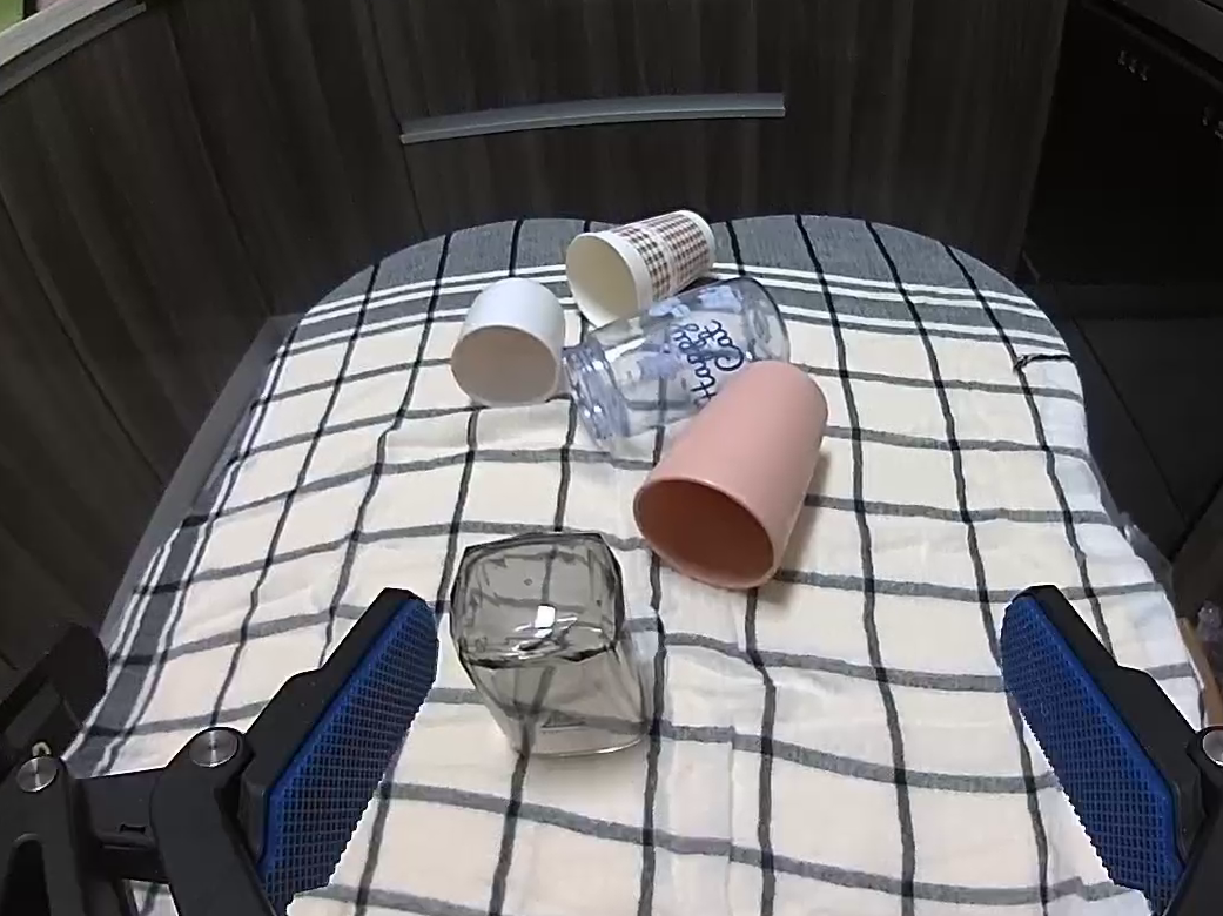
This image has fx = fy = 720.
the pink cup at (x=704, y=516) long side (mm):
119
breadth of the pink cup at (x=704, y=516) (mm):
67
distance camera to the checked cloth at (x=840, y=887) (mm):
235
